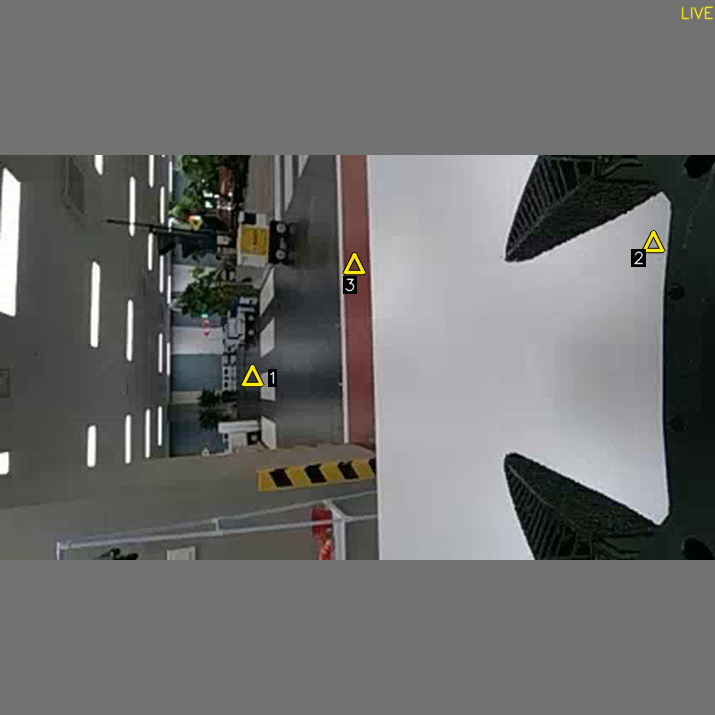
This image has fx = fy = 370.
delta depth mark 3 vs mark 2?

about 2.72 meters

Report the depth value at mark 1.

about 9.26 meters

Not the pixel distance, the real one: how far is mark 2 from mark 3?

about 2.81 meters

